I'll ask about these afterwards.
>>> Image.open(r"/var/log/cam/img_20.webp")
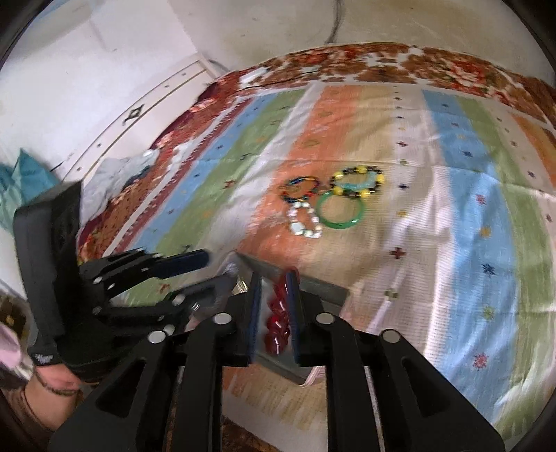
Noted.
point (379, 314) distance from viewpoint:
7.9 inches
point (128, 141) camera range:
30.8 inches
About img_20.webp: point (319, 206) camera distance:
12.8 inches
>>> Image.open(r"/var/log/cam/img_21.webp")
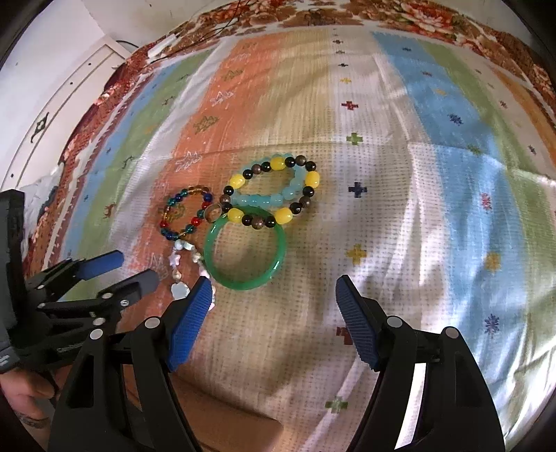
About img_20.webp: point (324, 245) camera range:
11.1 inches
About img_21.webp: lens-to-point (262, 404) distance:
4.9 inches
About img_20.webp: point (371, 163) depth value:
13.3 inches
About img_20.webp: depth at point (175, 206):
18.4 inches
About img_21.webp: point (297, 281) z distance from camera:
6.3 inches
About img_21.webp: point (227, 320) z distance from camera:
6.3 inches
